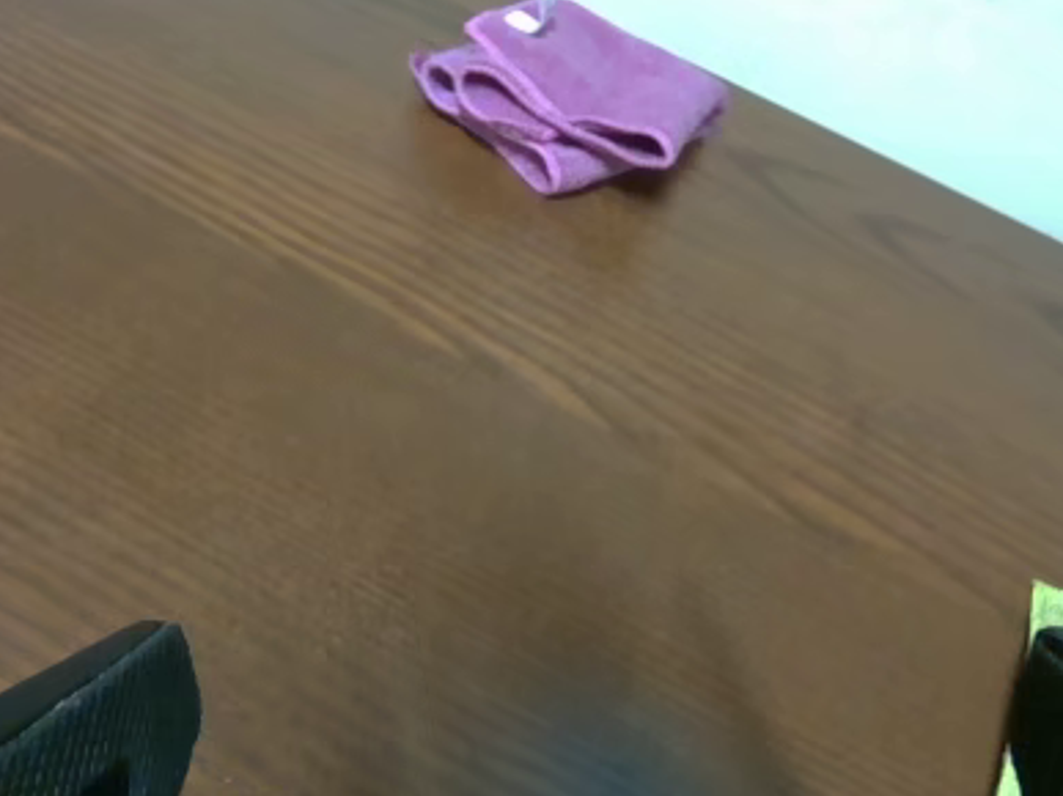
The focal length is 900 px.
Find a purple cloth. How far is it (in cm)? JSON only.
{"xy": [586, 105], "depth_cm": 42.8}
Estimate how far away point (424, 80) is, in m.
0.43
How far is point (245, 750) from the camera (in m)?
0.21
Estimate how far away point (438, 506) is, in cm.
28.1
